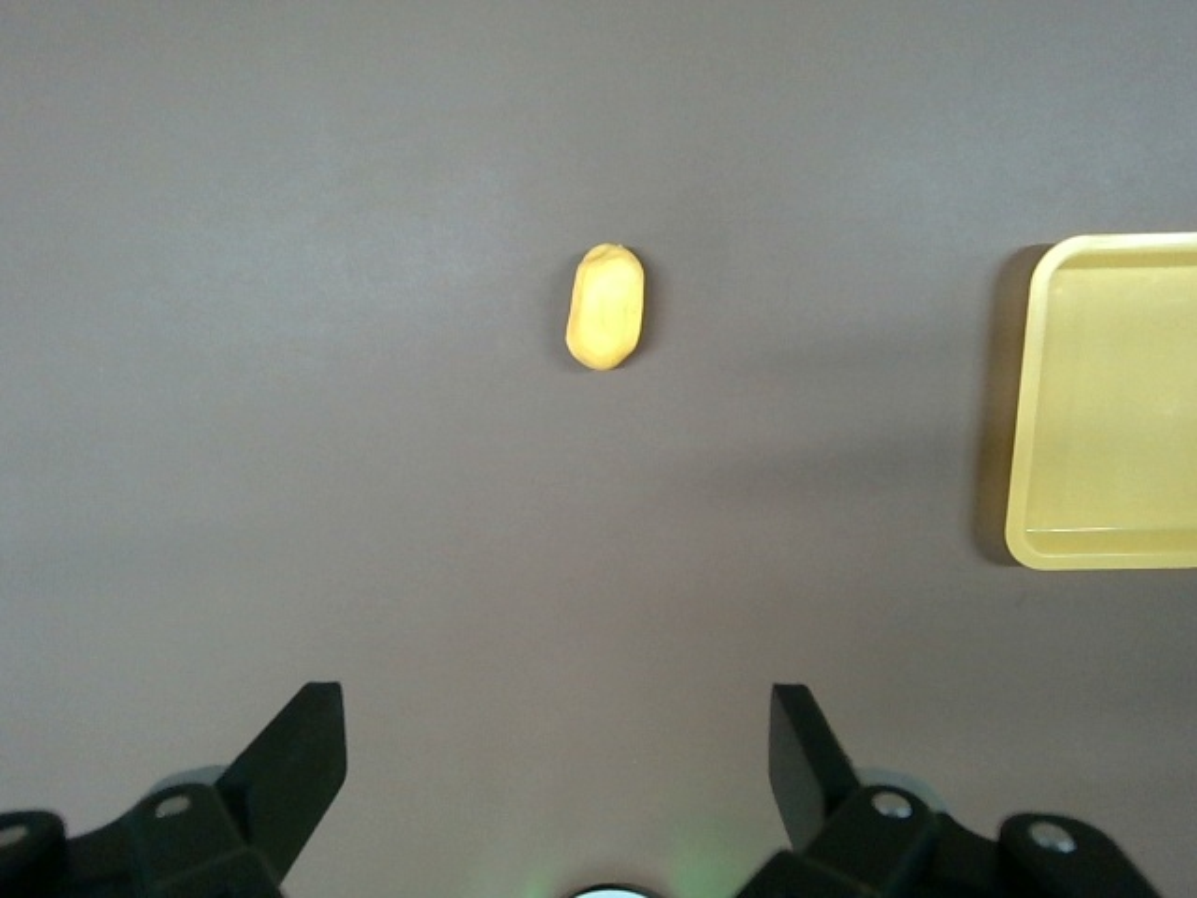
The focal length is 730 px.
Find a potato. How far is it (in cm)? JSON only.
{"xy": [606, 305], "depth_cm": 52.5}
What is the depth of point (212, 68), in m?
0.530
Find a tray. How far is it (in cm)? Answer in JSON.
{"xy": [1123, 393], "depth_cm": 56.2}
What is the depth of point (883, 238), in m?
0.545
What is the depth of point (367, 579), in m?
0.612
